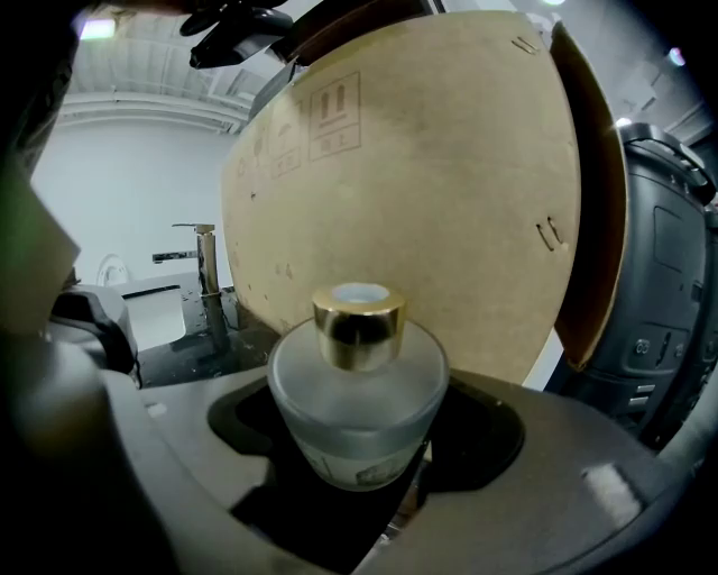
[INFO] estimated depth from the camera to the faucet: 0.30 meters
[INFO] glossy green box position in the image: not visible
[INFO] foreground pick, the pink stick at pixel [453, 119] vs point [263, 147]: pink stick not visible
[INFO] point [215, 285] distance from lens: 0.33 meters
